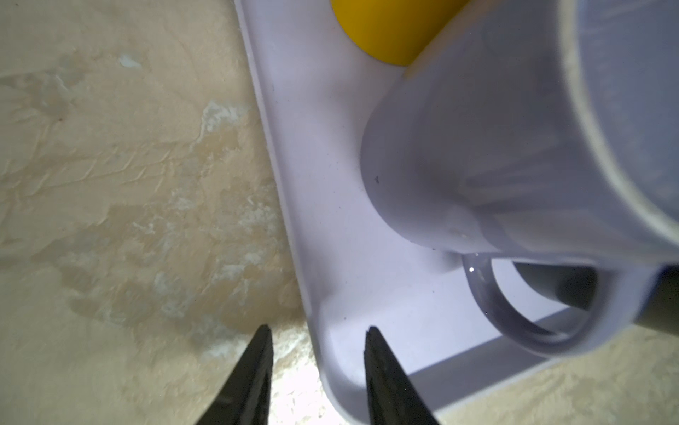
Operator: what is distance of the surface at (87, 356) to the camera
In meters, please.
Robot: 0.103 meters
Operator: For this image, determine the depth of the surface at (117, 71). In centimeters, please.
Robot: 11.1 centimeters
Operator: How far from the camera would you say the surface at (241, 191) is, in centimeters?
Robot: 11.7 centimeters
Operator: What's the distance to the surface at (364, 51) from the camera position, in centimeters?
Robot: 13.2 centimeters
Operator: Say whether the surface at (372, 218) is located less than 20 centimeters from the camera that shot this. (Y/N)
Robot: Y
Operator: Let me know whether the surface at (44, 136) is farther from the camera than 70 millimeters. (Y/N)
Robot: Y
